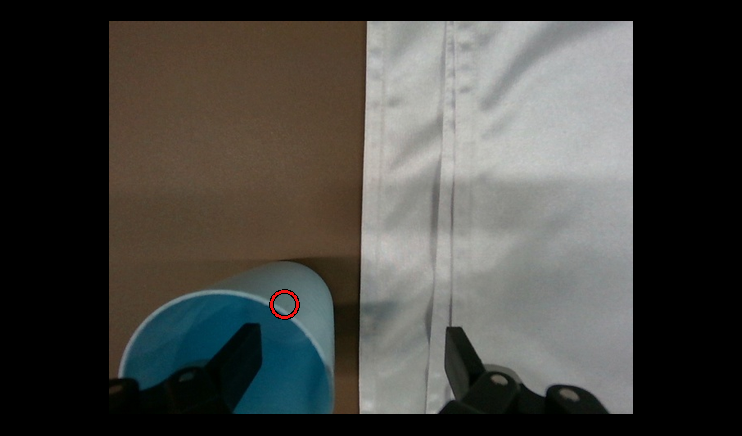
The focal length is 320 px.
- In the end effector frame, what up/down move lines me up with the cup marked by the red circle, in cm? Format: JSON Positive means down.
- {"down_cm": -3.5}
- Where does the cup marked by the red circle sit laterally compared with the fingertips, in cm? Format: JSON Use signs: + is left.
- {"left_cm": 2.3}
